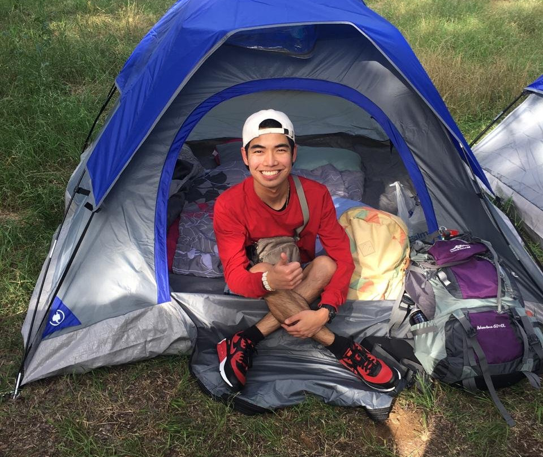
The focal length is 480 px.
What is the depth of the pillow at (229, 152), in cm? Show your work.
Edges: (212, 153), (241, 153)
Actual size ≈ 25.3 cm
Size in the image = 241 - 212 = 29 px
Depth = focal length * actual size / size in the image = 480 * 25.3 / 29 = 418.8 cm
